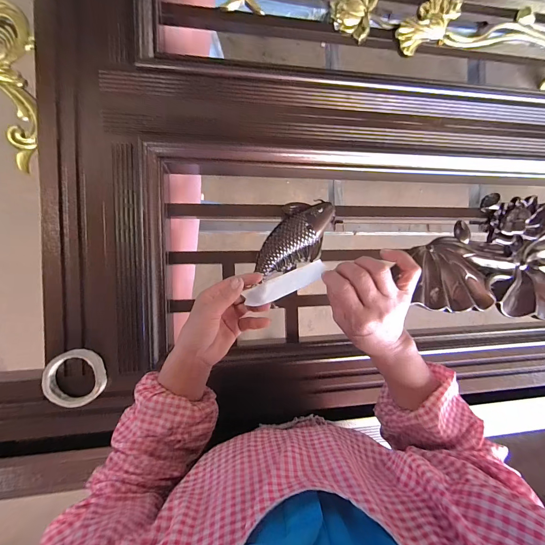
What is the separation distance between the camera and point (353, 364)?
0.560 meters

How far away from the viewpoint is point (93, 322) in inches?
20.44

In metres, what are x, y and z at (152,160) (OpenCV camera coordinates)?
(-0.213, -0.198, 0.537)

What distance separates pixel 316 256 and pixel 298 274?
224 mm

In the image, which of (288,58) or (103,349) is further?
(288,58)

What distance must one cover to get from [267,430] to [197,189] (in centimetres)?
55.3

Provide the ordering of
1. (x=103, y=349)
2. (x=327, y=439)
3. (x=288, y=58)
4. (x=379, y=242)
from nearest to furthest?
(x=327, y=439) → (x=103, y=349) → (x=379, y=242) → (x=288, y=58)

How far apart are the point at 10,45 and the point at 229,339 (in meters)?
0.642

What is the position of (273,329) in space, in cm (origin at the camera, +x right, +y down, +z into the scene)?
(0.3, 12.0, 60.5)

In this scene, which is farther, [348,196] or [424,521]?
[348,196]

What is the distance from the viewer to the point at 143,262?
53.1 centimetres

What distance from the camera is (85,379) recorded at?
507 millimetres

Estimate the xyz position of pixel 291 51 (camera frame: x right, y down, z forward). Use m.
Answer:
(0.093, -1.022, 1.400)

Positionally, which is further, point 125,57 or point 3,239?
point 3,239

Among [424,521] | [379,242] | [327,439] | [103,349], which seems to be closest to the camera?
[424,521]

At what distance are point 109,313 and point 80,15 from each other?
0.500 meters

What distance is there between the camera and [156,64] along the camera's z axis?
21.75 inches

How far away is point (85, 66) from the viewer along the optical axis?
20.49 inches

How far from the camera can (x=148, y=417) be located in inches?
13.81

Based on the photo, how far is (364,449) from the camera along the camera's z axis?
34.3cm

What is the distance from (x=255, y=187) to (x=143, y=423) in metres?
1.155

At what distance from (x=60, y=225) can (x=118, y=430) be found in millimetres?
360

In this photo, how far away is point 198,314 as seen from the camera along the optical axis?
0.374 meters
